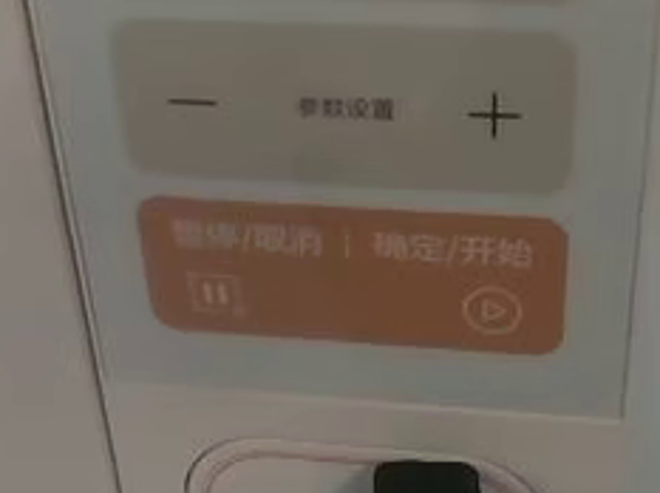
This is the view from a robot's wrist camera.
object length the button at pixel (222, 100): 5.8 centimeters
